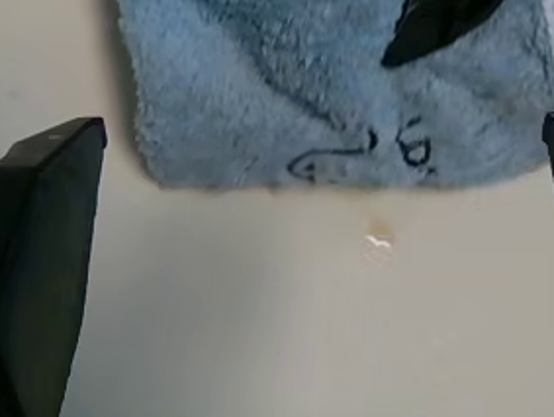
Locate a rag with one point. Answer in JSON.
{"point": [271, 30]}
